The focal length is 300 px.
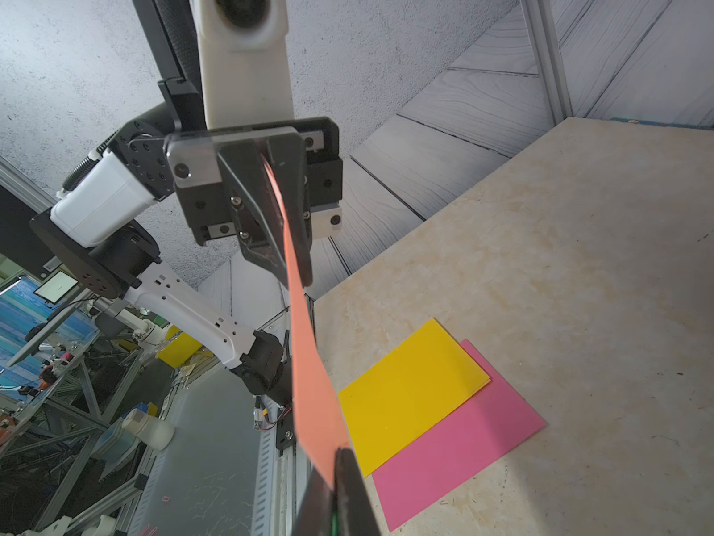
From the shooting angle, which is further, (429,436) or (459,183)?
(459,183)

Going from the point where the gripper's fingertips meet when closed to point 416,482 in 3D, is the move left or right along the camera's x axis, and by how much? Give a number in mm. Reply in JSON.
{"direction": "right", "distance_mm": 75}

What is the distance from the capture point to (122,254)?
0.39 m

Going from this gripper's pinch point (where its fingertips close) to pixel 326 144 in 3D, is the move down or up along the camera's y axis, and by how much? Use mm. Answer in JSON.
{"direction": "up", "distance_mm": 128}

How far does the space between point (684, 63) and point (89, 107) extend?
3.188 ft

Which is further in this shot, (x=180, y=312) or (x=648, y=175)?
(x=648, y=175)

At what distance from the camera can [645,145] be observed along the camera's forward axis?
0.51 meters

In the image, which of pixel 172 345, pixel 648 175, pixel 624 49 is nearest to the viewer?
pixel 648 175

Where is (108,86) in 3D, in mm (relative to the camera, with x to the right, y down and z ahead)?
(-463, -314, 544)

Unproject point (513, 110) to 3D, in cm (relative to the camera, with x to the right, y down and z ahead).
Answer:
(33.3, -31.1, 68.8)

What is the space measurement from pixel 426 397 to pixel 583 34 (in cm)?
64.5

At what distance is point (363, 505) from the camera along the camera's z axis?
6.7 centimetres

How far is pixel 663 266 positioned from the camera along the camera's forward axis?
0.37 meters

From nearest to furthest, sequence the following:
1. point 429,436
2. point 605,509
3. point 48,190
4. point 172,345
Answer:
point 605,509 → point 429,436 → point 48,190 → point 172,345

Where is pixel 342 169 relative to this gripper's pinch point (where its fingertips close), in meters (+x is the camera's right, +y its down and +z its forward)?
(-0.005, -0.115, 0.109)

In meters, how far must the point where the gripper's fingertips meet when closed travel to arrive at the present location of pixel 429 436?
0.34

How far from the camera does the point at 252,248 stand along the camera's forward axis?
0.17 meters

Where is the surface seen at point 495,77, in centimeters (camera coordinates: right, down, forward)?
(27.8, -36.0, 65.5)

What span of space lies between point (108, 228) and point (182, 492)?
20.28 inches

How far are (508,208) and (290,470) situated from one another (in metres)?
0.57

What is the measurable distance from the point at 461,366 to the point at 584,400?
0.14 meters

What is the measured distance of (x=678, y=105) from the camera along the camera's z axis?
503mm

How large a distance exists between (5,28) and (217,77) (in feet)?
2.24

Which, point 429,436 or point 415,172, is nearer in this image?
point 429,436

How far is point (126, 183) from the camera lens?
0.30 m

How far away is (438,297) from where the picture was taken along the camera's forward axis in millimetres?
534

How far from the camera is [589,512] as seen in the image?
264mm
